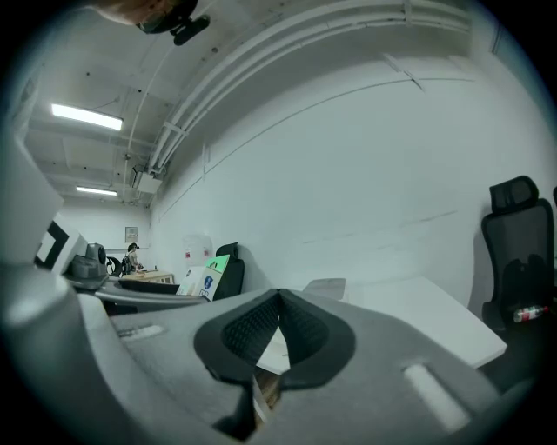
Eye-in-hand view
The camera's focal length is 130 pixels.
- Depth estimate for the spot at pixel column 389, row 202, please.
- approx. 61.3 centimeters
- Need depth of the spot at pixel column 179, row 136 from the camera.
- approx. 141.2 centimeters
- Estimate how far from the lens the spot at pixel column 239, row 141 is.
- approx. 128.5 centimeters
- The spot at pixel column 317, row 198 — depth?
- approx. 83.3 centimeters
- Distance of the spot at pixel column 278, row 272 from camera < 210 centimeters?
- yes
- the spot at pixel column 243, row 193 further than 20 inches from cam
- yes
